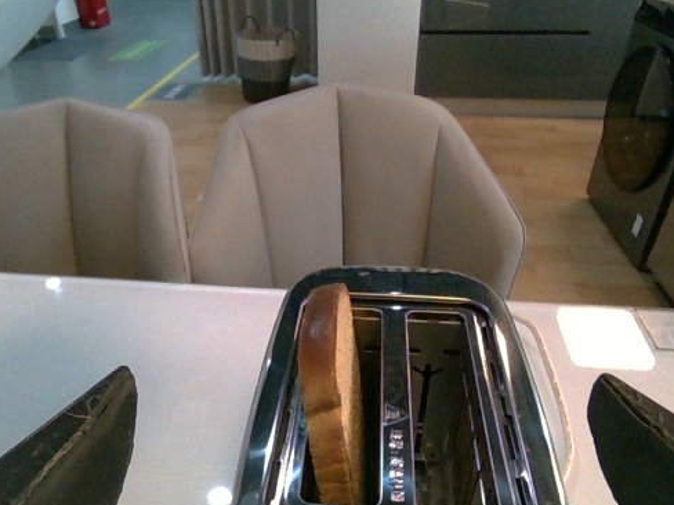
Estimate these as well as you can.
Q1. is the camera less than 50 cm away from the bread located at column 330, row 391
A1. Yes

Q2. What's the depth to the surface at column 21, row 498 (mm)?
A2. 65 mm

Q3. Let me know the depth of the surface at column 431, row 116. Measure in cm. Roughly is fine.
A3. 85 cm

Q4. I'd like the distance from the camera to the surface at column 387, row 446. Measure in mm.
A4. 267 mm

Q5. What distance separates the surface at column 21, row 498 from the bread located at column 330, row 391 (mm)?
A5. 192 mm

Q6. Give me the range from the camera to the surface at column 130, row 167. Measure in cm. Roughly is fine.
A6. 79 cm

